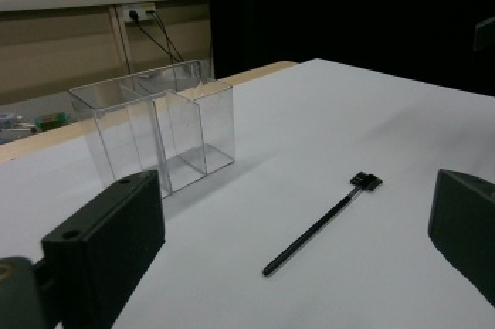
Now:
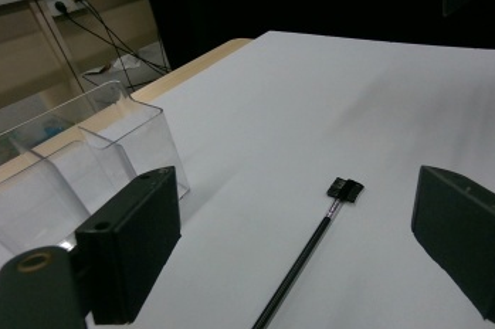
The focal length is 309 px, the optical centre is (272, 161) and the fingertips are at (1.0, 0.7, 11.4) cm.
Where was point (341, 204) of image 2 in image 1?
[361, 191]
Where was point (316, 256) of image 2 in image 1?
[335, 223]
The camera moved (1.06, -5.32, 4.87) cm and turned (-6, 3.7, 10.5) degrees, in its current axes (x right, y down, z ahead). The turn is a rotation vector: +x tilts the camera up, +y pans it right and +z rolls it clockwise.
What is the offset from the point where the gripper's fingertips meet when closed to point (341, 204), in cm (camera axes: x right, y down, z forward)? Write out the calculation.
Match in image 1: (361, 191)
Lens distortion: small
With the camera's turn undone = (361, 191) rotated by (6, -3.7, -10.5) degrees = (341, 144)
Parallax in y = 144 - 204 = -60 px
Pixels from centre = 144 - 161 = -17 px
Depth = (focal length * move down - pixels from centre * move ahead) / parallax = (309 * (-5.32) - (-17) * 4.87) / (-60) = (-1643.88 - (-82.79)) / (-60) = -1561.09 / (-60) = 26.0 cm
Right of the camera = (x - centre x) * depth / focal length = (341 - 272) * 26.0 / 309 = 5.8 cm
Down from the camera = (y - centre y) * depth / focal length = (204 - 161) * 26.0 / 309 = 3.6 cm
From the fingertips = (right, down, depth) - fingertips = (5.8, 3.6, 26.0) - (1.0, 0.7, 11.4) = (4.8, 2.9, 14.6) cm
Between the fingers? no
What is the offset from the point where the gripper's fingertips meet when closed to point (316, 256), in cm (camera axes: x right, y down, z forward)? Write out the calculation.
Match in image 1: (335, 223)
Lens distortion: small
With the camera's turn undone = (335, 223) rotated by (6, -3.7, -10.5) degrees = (321, 179)
Parallax in y = 179 - 256 = -77 px
Pixels from centre = 179 - 161 = 18 px
Depth = (focal length * move down - pixels from centre * move ahead) / parallax = (309 * (-5.32) - 18 * 4.87) / (-77) = (-1643.88 - 87.66) / (-77) = -1731.54 / (-77) = 22.5 cm
Right of the camera = (x - centre x) * depth / focal length = (316 - 272) * 22.5 / 309 = 3.2 cm
Down from the camera = (y - centre y) * depth / focal length = (256 - 161) * 22.5 / 309 = 6.9 cm
From the fingertips = (right, down, depth) - fingertips = (3.2, 6.9, 22.5) - (1.0, 0.7, 11.4) = (2.2, 6.2, 11.1) cm
Between the fingers? no
